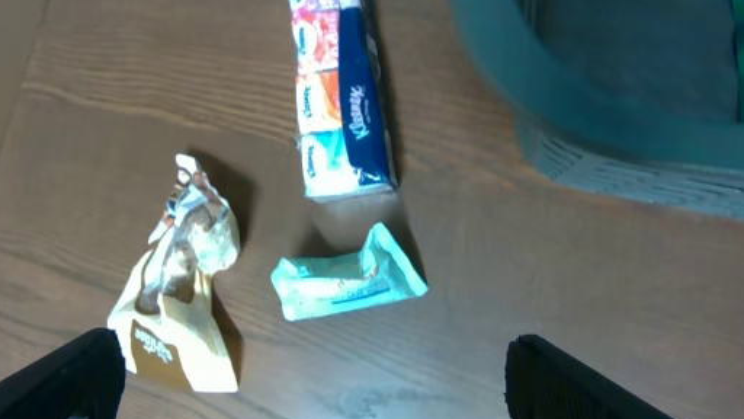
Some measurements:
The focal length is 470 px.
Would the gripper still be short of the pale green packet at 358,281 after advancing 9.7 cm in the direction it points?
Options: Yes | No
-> Yes
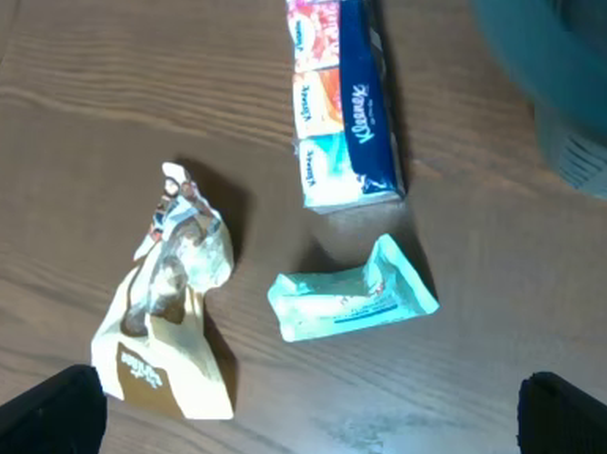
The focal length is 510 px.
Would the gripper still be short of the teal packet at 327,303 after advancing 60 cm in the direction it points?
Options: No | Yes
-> No
